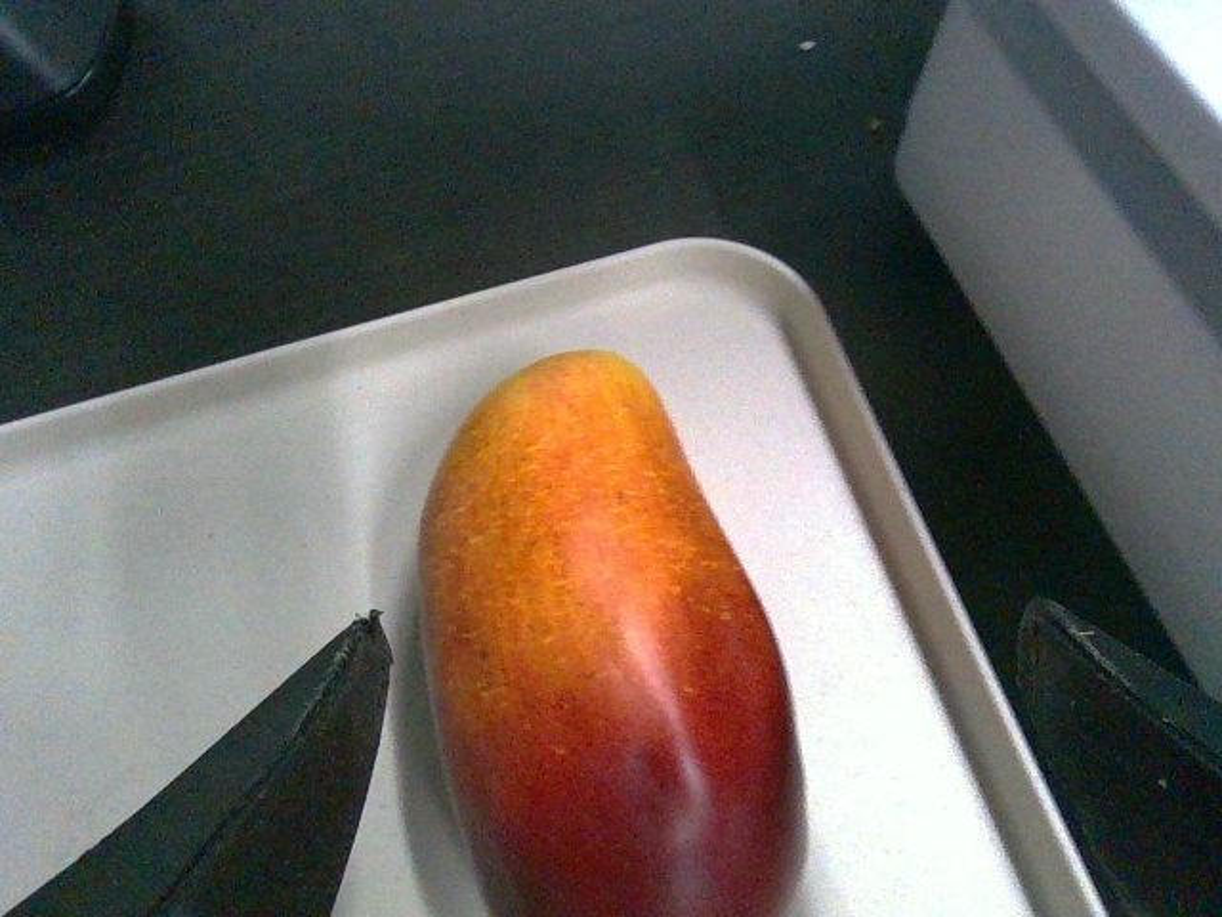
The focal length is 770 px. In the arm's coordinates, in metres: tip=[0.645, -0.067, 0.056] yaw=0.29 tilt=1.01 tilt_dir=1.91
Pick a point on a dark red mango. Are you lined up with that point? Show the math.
Dark red mango: at (606, 648)
Spot straight below the gripper: (699, 674)
Error right in the picture ≈ -0.013 m
Error up in the picture ≈ 0.004 m
Picture right, in the arm's axes = (cos(yaw), sin(yaw)) = (cos(0.29), sin(0.29)) = (0.958, 0.286)
Picture up, in the arm's axes = (-sin(yaw), cos(yaw)) = (-0.286, 0.958)
Move = error right * picture right + error up * picture up = -0.013 * (0.958, 0.286) + 0.004 * (-0.286, 0.958) = (-0.014, 0.000) m
Target = tip + move = (0.645, -0.067) + (-0.014, 0.000) = (0.631, -0.067) m
Length of the move = sqrt((-0.014)^2 + 0.000^2) = 0.014 m
Lined up (within 0.02 m)? 0.014 < 0.02, so yes
